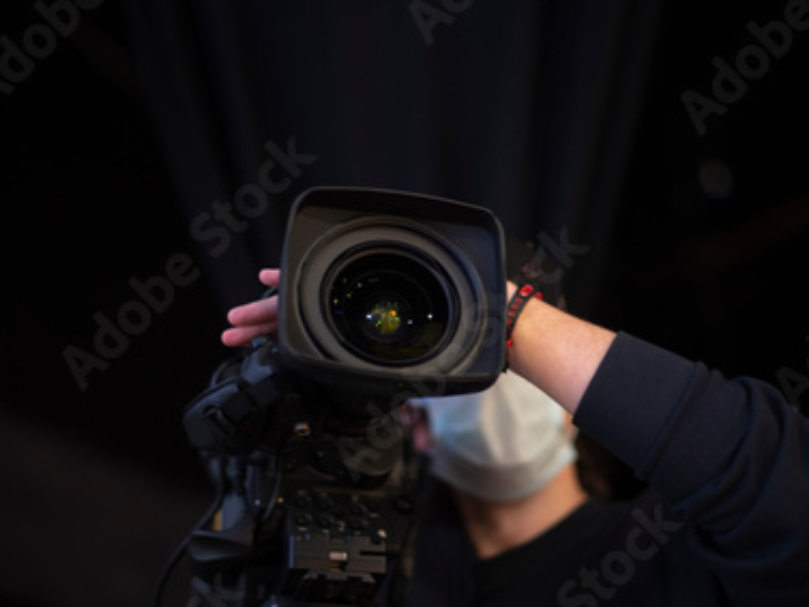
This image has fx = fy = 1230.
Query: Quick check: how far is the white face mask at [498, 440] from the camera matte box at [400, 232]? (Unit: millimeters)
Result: Around 398 millimeters, point to point.
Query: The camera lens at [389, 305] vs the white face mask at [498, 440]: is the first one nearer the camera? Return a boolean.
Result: true
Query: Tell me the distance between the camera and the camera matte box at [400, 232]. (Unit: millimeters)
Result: About 834 millimeters.
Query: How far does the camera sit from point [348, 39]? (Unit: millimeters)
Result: Maybe 1301 millimeters.
